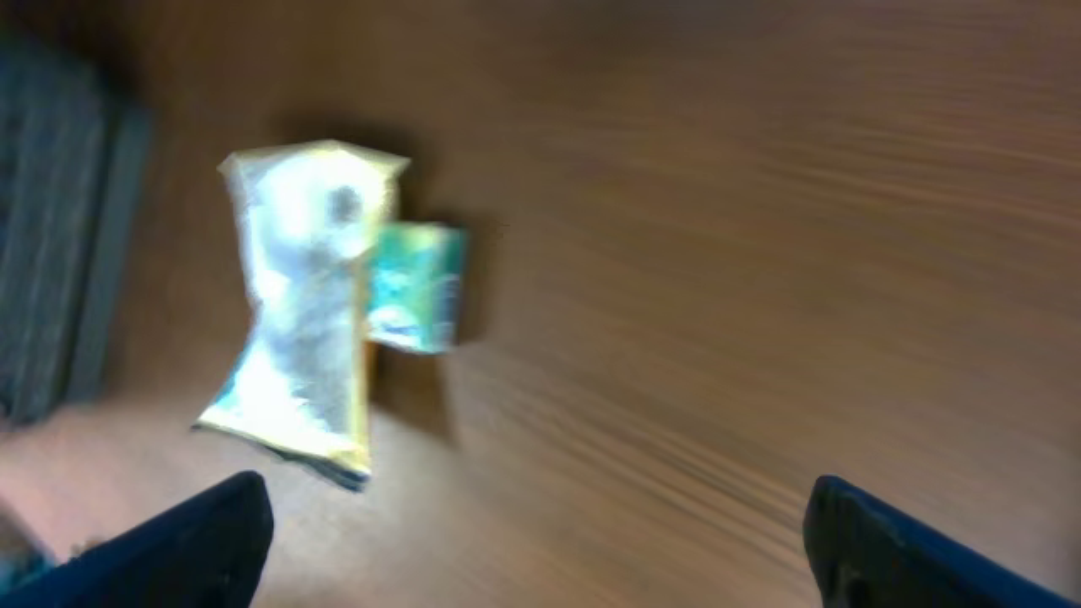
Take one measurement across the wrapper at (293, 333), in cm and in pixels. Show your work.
Physical span ≈ 19.7 cm
Edge pixels: (279, 452), (317, 142)
Span in the image = √((317 − 279)² + (452 − 142)²) = 312 px
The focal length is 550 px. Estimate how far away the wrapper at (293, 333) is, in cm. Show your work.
Depth = focal length × physical span / span in the image = 550 × 19.7 / 312 = 34.7 cm
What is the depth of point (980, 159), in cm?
22.7
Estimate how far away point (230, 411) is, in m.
0.338
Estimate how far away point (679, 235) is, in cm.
28.4
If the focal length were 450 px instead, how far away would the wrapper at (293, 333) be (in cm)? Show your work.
Depth = focal length × physical span / span in the image = 450 × 19.7 / 312 = 28.4 cm
